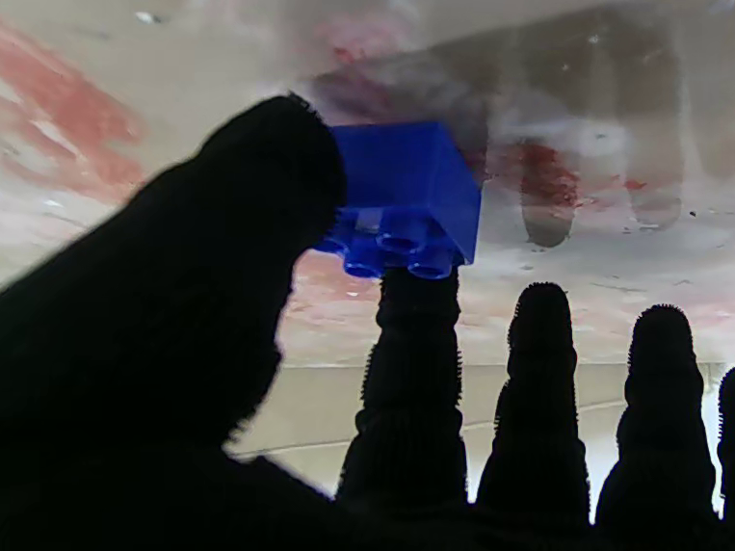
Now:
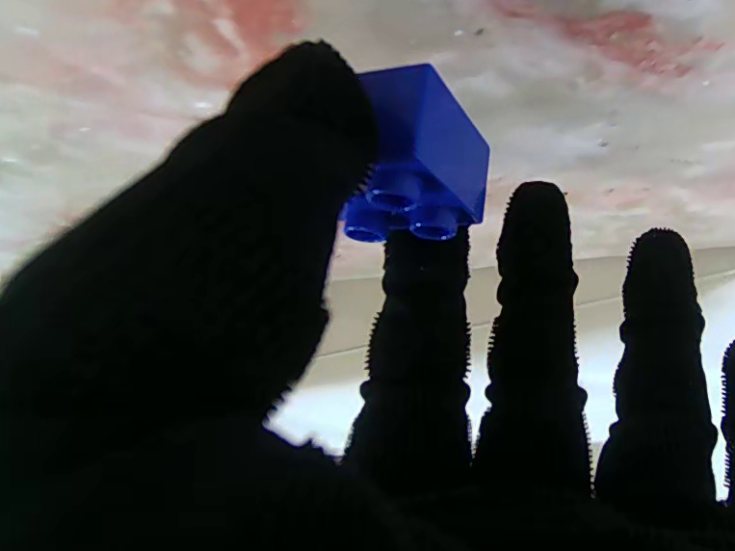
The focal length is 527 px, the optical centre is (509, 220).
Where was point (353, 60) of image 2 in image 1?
hidden
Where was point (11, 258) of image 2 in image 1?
out of view
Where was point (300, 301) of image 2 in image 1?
on the gripper
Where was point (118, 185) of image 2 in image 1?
out of view
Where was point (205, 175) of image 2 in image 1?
on the gripper
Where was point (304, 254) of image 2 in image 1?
on the gripper
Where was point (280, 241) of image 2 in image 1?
on the gripper
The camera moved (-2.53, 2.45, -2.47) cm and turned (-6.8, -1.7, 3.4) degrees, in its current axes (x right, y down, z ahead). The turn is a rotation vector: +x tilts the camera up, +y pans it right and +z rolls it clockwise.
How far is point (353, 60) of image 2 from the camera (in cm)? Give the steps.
Match in image 1: hidden, so can't triangulate
Depth by eye ≈ 16.0 cm
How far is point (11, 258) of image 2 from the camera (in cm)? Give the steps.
Match in image 1: out of view, so can't triangulate
Depth by eye ≈ 40.1 cm
